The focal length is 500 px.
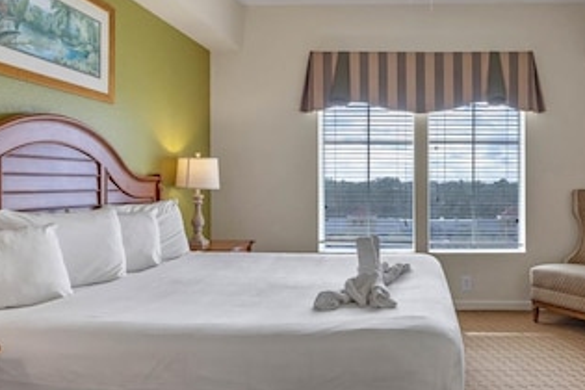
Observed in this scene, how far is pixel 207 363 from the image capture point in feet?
5.79

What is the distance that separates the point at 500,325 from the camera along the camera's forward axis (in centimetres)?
395

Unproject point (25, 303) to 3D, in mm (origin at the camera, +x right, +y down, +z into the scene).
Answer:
(-999, 421, 2265)

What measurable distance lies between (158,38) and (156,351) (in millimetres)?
2947

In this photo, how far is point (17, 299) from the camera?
2249 mm

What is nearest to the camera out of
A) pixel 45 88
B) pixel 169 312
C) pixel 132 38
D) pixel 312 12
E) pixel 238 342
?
pixel 238 342

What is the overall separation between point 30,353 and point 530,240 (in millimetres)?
3905

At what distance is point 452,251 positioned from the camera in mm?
4531

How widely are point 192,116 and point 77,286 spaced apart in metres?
2.26

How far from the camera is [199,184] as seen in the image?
4.20 metres

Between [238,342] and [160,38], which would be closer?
[238,342]

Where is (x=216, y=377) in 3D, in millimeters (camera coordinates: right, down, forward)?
(-226, 597, 1758)

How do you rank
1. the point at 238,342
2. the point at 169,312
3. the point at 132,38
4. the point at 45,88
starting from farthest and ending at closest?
the point at 132,38, the point at 45,88, the point at 169,312, the point at 238,342

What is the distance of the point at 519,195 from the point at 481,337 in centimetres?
149

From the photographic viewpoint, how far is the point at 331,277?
2.68 metres

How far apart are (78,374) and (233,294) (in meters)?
0.69

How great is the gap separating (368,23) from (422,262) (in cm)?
265

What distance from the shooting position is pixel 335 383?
5.46ft

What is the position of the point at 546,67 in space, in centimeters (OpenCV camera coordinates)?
(236, -119, 427)

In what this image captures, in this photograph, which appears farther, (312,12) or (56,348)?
(312,12)

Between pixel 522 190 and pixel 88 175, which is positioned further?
pixel 522 190

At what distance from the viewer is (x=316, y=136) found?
15.9 feet

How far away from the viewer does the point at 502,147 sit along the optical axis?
4482mm
